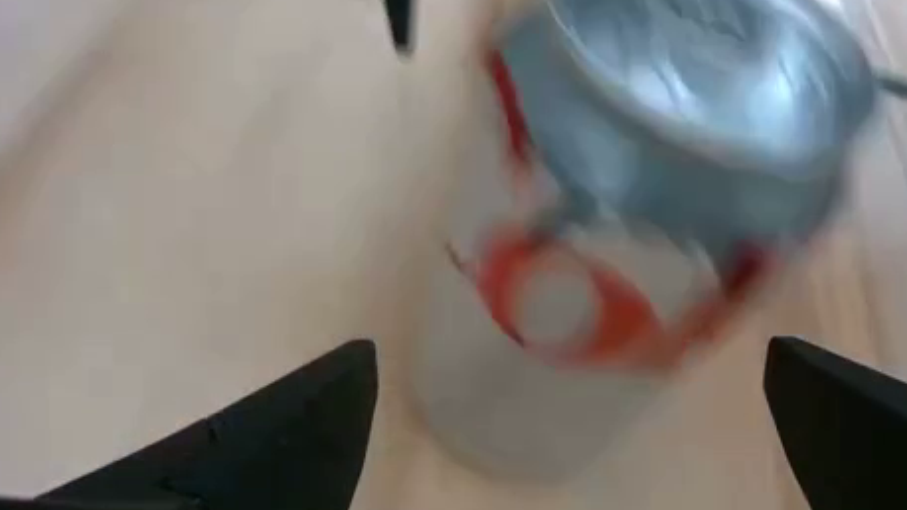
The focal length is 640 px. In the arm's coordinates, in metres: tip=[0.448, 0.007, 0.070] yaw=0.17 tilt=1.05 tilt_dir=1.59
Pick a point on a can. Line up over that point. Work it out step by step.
Can: pixel (653, 188)
Where the gripper would land: (482, 500)
Offset right in the picture ≈ 0.001 m
Offset up in the picture ≈ 0.014 m
Picture right, in the arm's axes = (cos(yaw), sin(yaw)) = (cos(0.17), sin(0.17)) = (0.986, 0.169)
Picture up, in the arm's axes = (-sin(yaw), cos(yaw)) = (-0.169, 0.986)
Move = offset right · picture right + offset up · picture up = 0.001 · (0.986, 0.169) + 0.014 · (-0.169, 0.986) = (-0.001, 0.014) m
Target = tip + move = (0.448, 0.007) + (-0.001, 0.014) = (0.447, 0.021) m
Length of the move = √((-0.001)² + 0.014²) = 0.014 m
Lined up before moving (within 0.02 m)? 0.014 < 0.02, so yes
